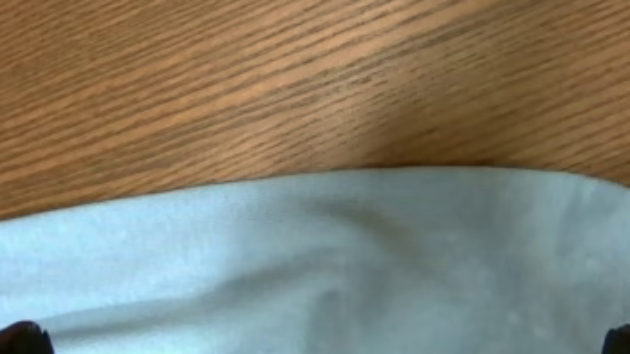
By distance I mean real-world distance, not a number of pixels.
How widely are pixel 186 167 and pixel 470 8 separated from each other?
12.5cm

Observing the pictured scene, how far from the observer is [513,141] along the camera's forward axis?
0.21 meters

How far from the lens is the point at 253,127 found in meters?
0.23

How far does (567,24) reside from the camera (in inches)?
8.14

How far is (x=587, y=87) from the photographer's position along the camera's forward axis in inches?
8.20

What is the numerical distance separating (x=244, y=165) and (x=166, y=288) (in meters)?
0.06

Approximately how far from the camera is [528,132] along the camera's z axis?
21.3 cm

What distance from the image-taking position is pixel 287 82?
22.4cm

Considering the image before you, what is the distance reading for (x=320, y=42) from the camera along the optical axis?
221 mm

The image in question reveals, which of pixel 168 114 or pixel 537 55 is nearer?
pixel 537 55

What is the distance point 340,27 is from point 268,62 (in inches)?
1.21

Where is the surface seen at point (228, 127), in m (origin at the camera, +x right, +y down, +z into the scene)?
(-0.034, -0.020, 0.230)

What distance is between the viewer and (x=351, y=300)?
8.99 inches

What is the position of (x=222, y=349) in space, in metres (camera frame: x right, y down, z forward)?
(-0.036, 0.068, 0.237)

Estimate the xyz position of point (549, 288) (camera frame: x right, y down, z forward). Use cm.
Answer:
(8.7, 4.1, 21.7)

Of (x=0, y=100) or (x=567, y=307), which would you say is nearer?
(x=567, y=307)

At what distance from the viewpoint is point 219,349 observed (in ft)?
0.78

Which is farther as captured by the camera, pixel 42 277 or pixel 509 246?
pixel 42 277

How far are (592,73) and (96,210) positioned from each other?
0.651 ft

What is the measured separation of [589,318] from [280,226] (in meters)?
0.12

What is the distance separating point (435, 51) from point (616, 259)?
0.10 meters
